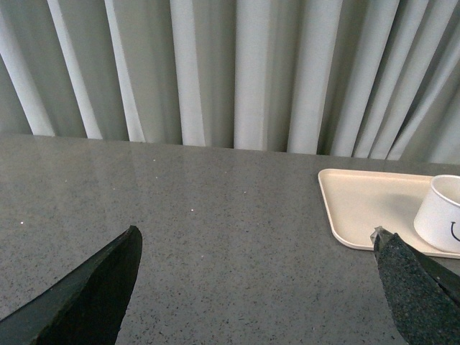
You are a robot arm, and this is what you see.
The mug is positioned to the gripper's right.
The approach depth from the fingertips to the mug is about 9.2 inches.
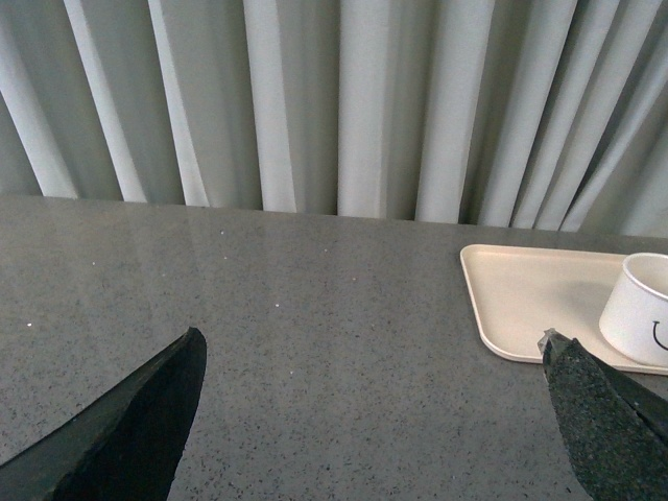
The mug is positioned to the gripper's right.
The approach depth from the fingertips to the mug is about 9.2 inches.
